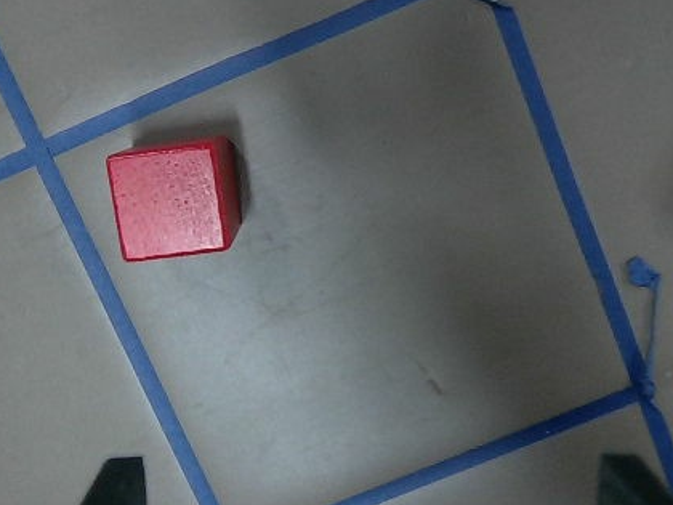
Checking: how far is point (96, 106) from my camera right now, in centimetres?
36.4 centimetres.
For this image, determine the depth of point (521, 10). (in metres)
0.358 metres.
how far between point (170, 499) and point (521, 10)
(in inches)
12.4 inches.
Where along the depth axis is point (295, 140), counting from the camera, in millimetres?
370 millimetres.
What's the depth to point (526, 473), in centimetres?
41.3 centimetres.
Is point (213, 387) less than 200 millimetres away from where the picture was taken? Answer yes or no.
No.
